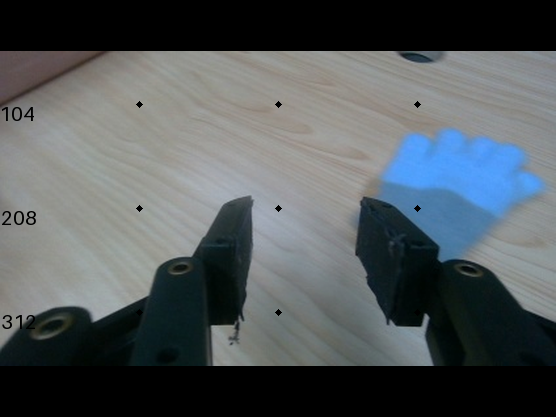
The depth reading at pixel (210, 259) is 73mm.
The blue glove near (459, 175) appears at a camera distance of 185mm.
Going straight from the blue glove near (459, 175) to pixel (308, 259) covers 114mm.
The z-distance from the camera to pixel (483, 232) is 163mm.
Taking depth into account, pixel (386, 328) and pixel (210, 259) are 115mm apart.
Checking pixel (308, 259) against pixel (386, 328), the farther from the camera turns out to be pixel (308, 259).
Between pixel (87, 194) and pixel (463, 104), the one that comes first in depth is pixel (87, 194).
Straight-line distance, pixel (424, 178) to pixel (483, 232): 46mm.
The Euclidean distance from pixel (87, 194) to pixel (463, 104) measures 306mm.
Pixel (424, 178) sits 187mm from the camera.
